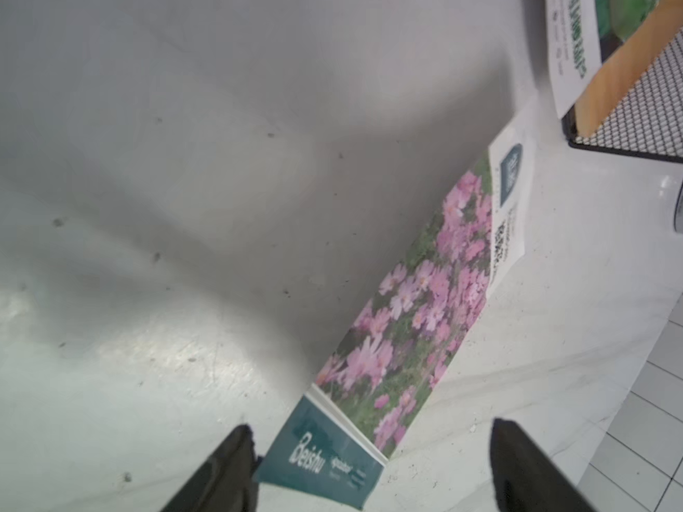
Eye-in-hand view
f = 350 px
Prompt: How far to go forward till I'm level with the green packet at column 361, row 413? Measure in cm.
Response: 3.8

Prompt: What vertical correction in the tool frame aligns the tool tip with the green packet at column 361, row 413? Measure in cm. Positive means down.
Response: 4.2

